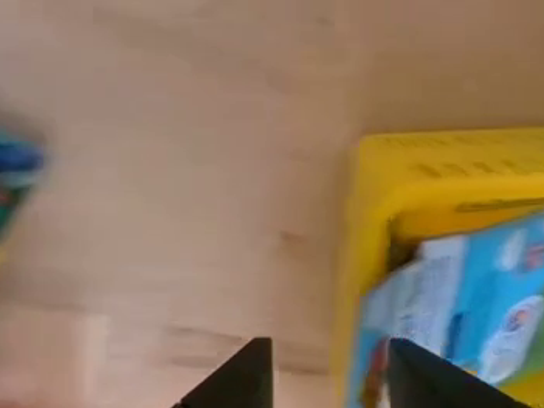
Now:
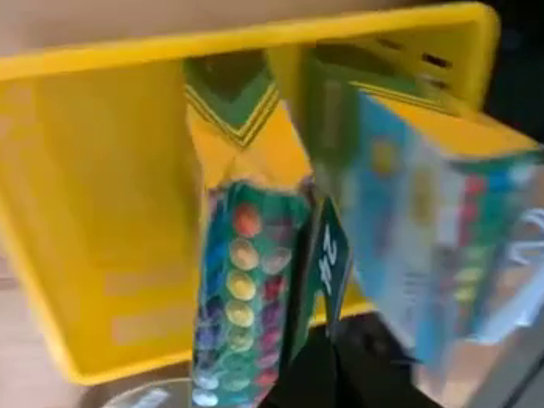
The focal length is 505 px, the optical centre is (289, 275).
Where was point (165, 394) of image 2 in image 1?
out of view
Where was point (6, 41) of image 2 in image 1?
[342, 126]
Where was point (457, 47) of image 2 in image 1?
out of view
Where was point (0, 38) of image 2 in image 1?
[337, 122]
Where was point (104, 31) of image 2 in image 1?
[440, 123]
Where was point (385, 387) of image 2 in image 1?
on the gripper
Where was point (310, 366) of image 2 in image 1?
on the gripper
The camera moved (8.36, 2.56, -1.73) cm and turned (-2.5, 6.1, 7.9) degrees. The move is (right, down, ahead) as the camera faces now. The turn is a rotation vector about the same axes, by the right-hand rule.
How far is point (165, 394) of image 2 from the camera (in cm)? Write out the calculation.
Same point in image 1: out of view, so can't triangulate
Depth by eye ≈ 26.2 cm
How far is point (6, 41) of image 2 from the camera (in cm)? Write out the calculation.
Same point in image 1: (342, 126)
Lens distortion: small
With the camera's turn undone = (342, 126) rotated by (2.5, -6.1, -7.9) degrees = (266, 100)
Parallax in x = 266 - 6 = 260 px
Pixels from centre = 266 - 289 = -23 px
Depth = (focal length · move right - pixels from centre · move ahead) / parallax = (505 · 8.36 - (-23) · (-1.73)) / 260 = (4221.8 - 39.79) / 260 = 4182.01 / 260 = 16.1 cm
